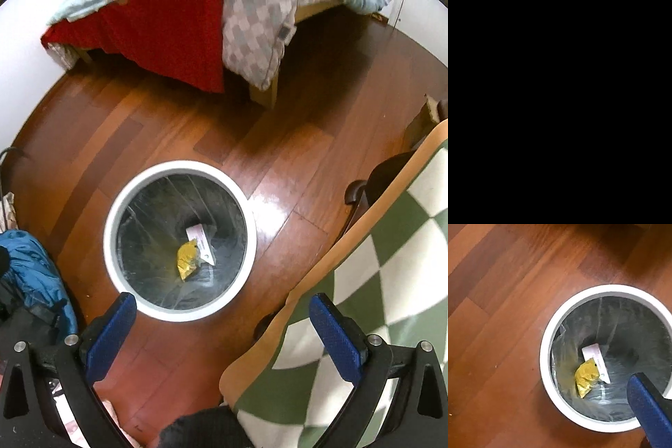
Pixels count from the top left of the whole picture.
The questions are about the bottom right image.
how much farther is the point at [559, 272] compared to the white paper slip at pixel [594, 354] ~11.7 cm
distance from camera to the crumpled yellow wrapper at pixel [587, 378]? ~55.9 cm
Can you measure the white paper slip at pixel [594, 354] to the crumpled yellow wrapper at pixel [587, 378]? ~7.2 cm
Check: the point at [664, 304] nearer than 110 cm to camera? Yep
